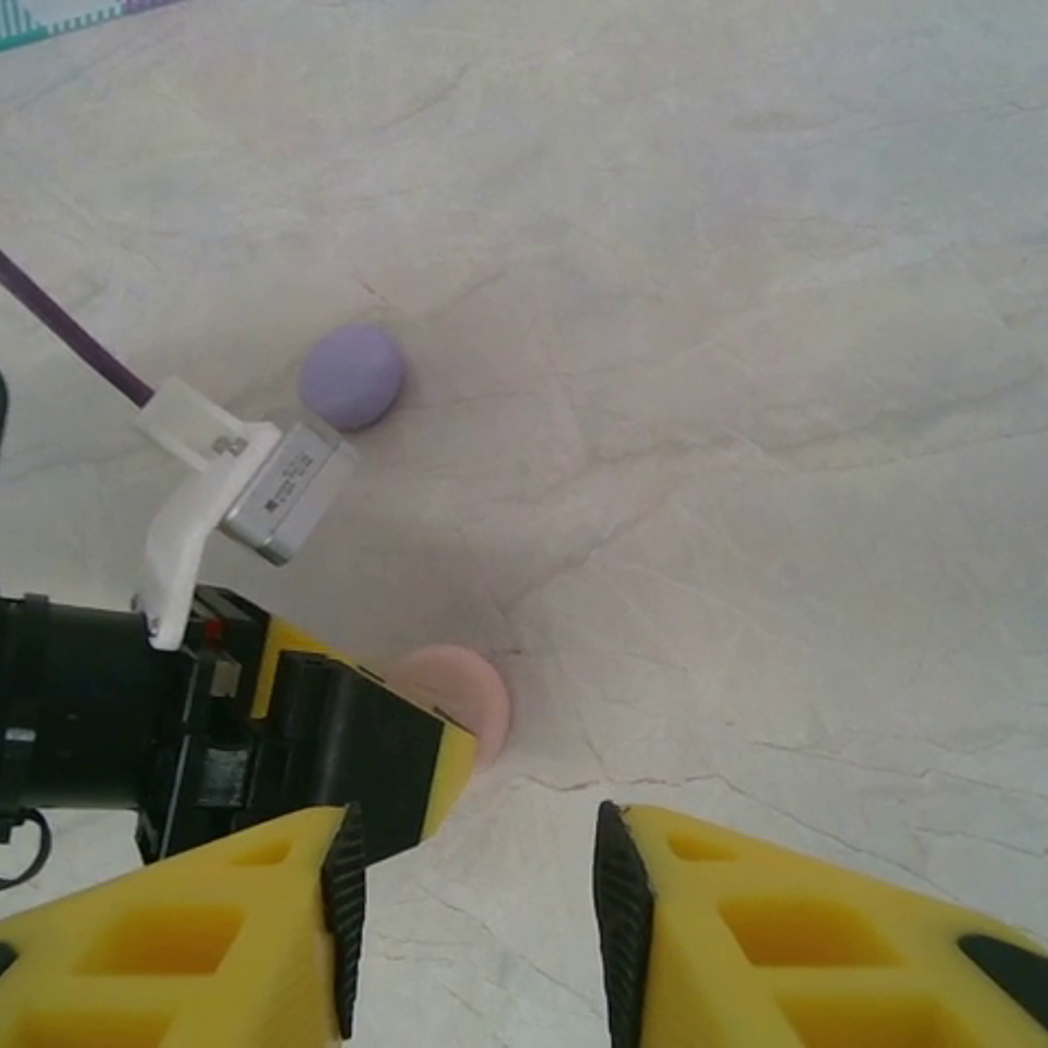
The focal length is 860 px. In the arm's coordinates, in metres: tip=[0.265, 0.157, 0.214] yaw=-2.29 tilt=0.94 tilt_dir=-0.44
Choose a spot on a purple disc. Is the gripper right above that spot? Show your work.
Purple disc: pixel (354, 370)
Where the gripper would land: (714, 895)
Gap right in the image ≈ -0.126 m
Gap up in the image ≈ 0.217 m
Image right, in the arm's axes = (cos(yaw), sin(yaw)) = (cos(-2.29), sin(-2.29)) = (-0.659, -0.752)
Image up, in the arm's axes = (-sin(yaw), cos(yaw)) = (0.752, -0.659)
Move = gap right · image right + gap up · image up = -0.126 · (-0.659, -0.752) + 0.217 · (0.752, -0.659) = (0.246, -0.048) m
Goal = tip + move = (0.265, 0.157) + (0.246, -0.048) = (0.511, 0.109) m
Distance to move = √(0.246² + (-0.048)²) = 0.251 m
Lined up (within 0.02 m)? 0.251 ≥ 0.02, so no
